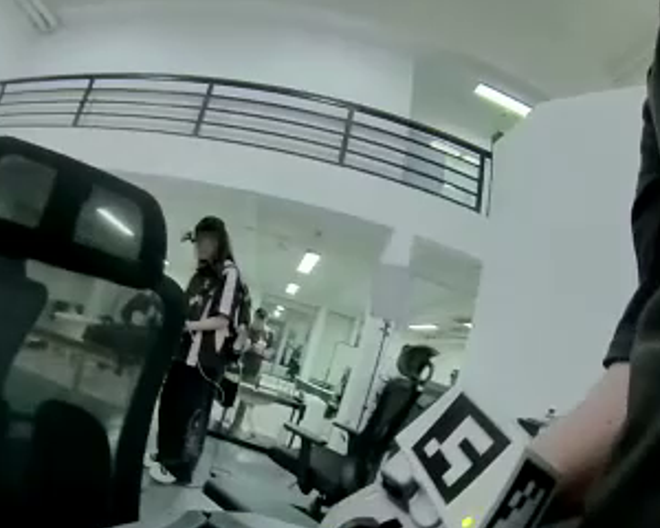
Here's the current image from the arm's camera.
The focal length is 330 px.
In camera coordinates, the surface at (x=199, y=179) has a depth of 3.25 metres.
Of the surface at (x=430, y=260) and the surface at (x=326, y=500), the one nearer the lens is the surface at (x=326, y=500).
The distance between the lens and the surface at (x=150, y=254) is 0.52 metres.
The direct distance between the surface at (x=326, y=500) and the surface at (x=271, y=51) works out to 4.57 metres.
